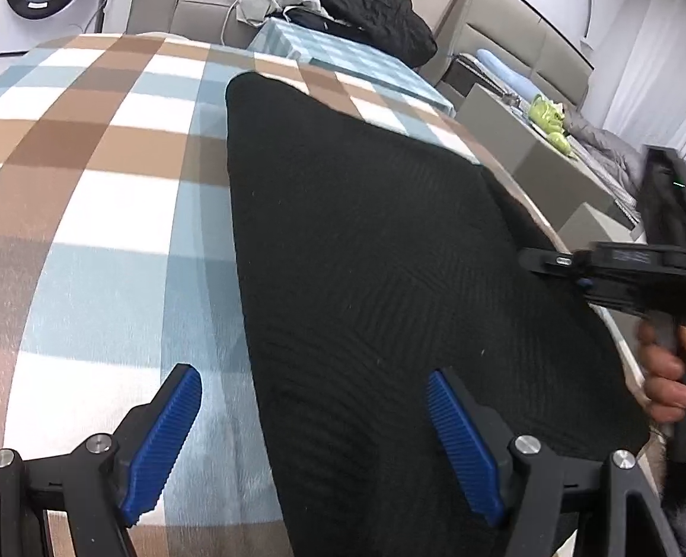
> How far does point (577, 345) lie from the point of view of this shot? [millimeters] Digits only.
244
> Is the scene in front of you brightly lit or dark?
Brightly lit
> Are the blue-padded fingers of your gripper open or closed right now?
Open
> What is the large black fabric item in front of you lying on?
A checked cloth
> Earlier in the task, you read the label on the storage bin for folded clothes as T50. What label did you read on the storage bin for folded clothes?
T50
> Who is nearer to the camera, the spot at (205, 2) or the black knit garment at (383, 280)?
black knit garment
